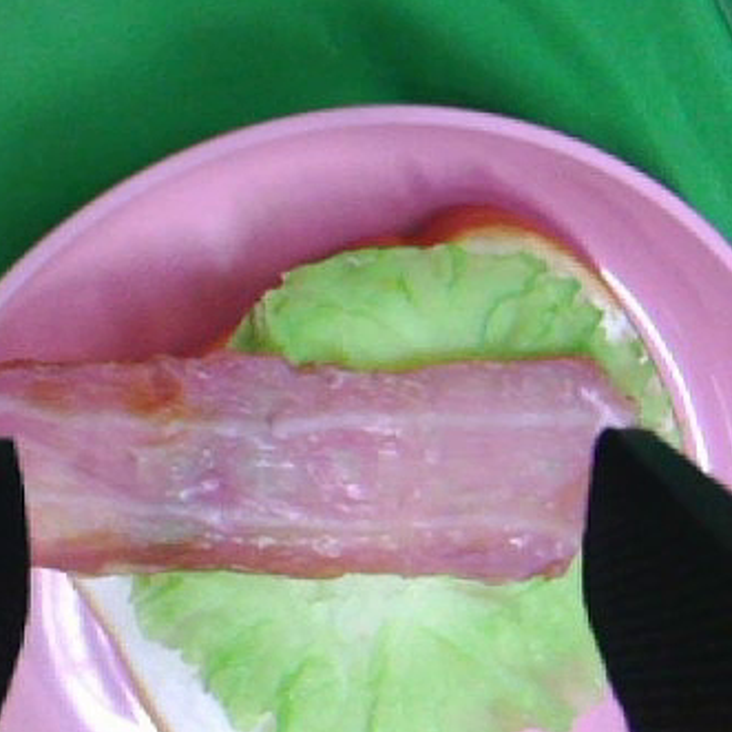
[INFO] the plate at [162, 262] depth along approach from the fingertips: 11.3 cm
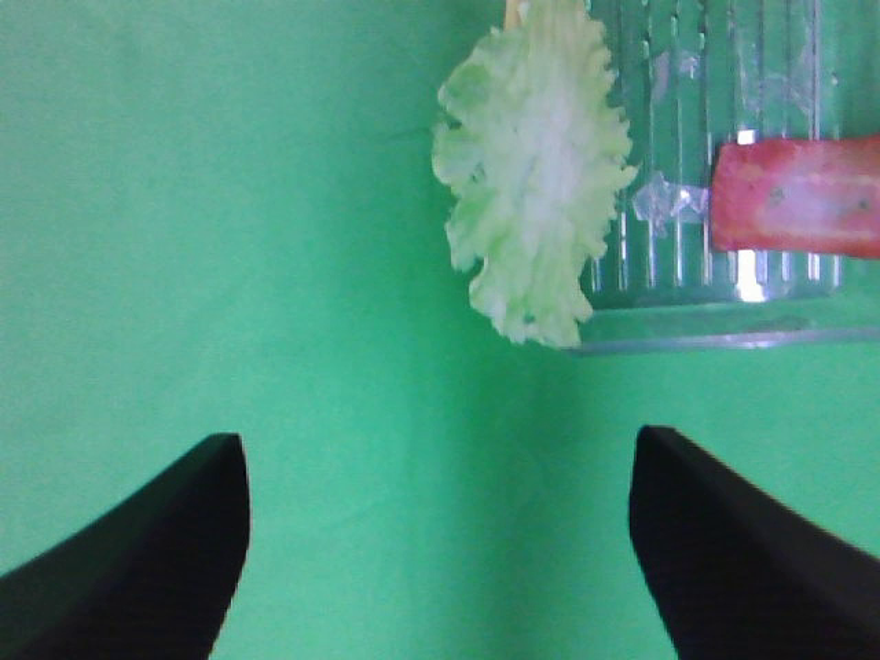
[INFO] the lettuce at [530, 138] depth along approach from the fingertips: 10.1 cm
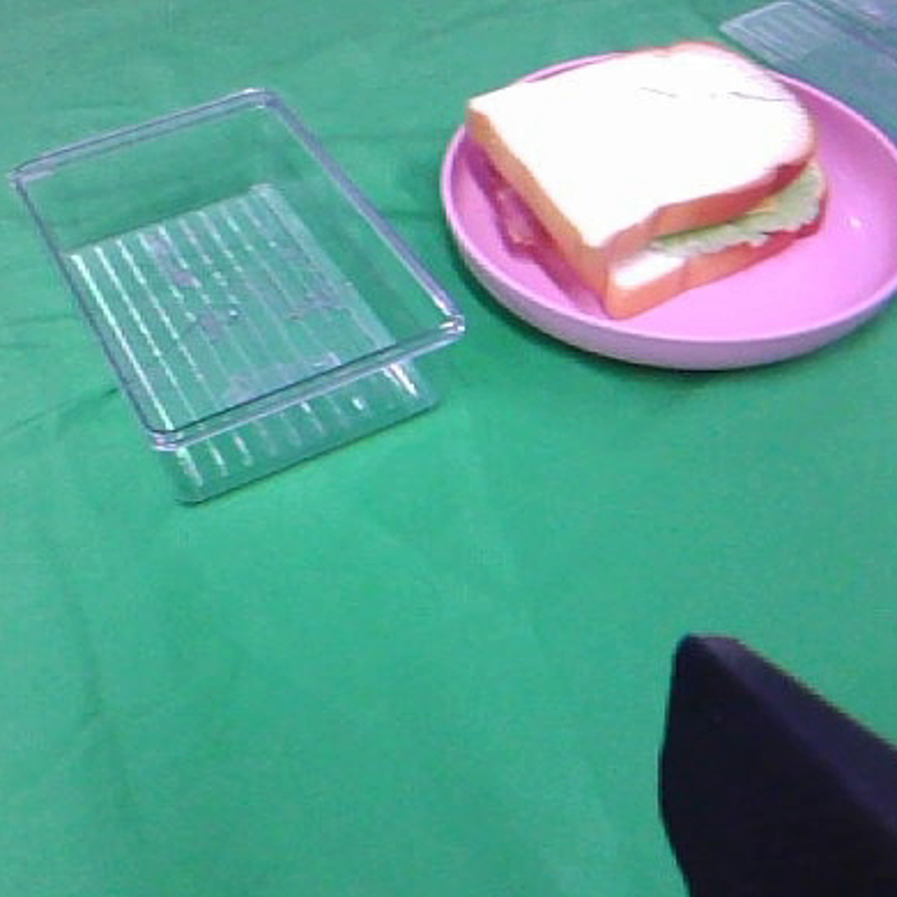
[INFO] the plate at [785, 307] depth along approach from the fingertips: 37.9 cm
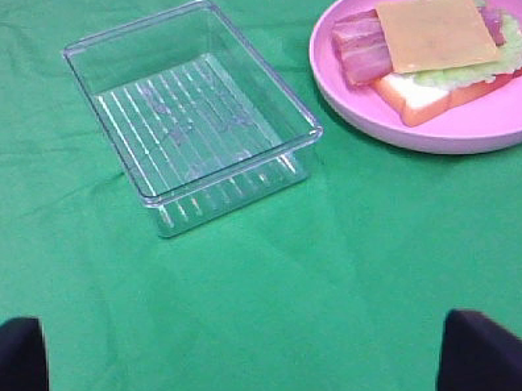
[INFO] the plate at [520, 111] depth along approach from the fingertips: 38.5 cm
